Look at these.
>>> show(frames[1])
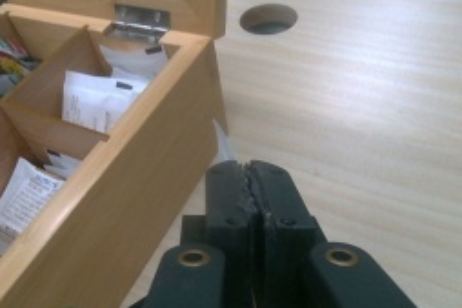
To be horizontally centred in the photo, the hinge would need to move right.
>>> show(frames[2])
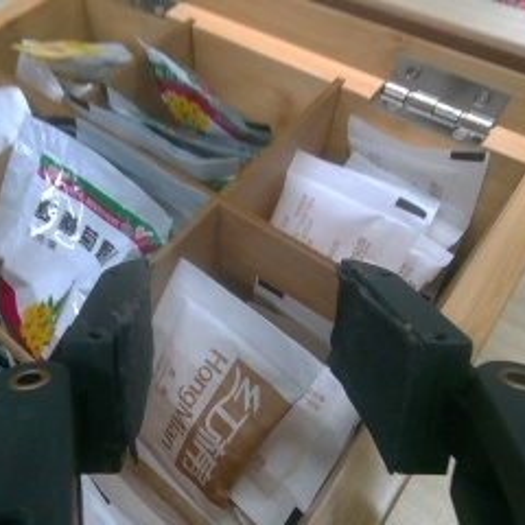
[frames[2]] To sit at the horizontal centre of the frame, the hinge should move left.
